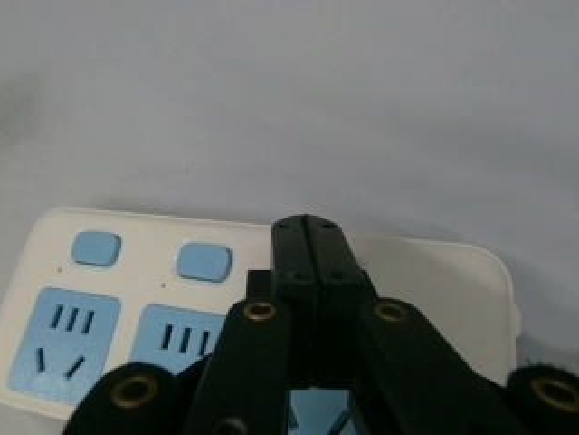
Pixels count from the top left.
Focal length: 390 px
* **the blue button at (203, 261) camera depth:** 127 mm
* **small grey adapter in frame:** no
* **depth of the power strip at (105, 299):** 128 mm
* **depth to pixel (120, 160):** 184 mm
